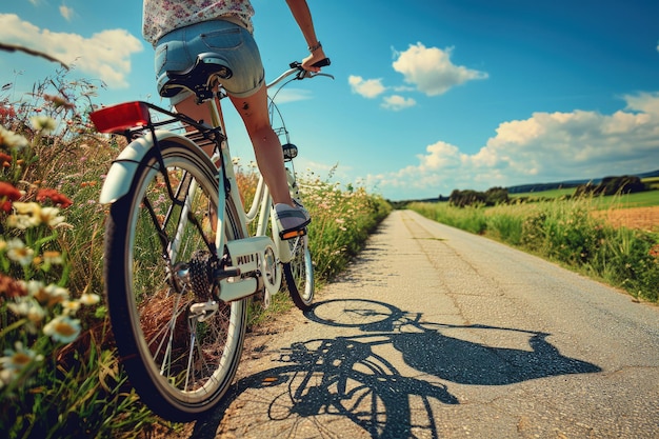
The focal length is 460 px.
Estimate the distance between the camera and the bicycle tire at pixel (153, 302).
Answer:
About 119.6 cm.
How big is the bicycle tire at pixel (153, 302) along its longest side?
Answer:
Maybe 69.1 cm.
